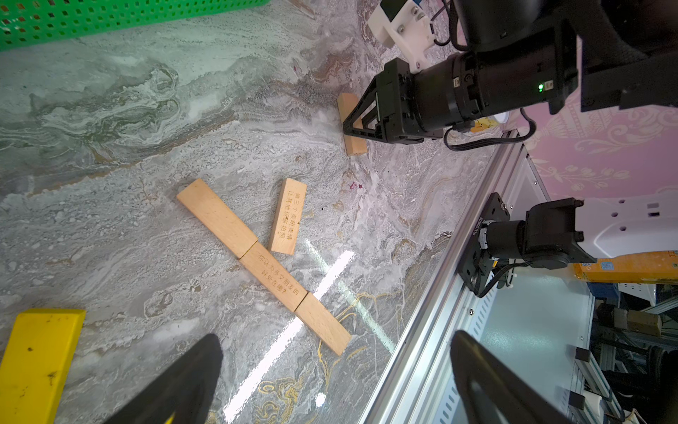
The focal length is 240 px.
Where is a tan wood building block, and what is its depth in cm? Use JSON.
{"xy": [293, 192], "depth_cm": 25.8}
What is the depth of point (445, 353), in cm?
36.8
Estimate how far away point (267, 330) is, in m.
0.24
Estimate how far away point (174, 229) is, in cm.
21.2
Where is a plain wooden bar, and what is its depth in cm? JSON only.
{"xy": [311, 312], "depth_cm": 25.3}
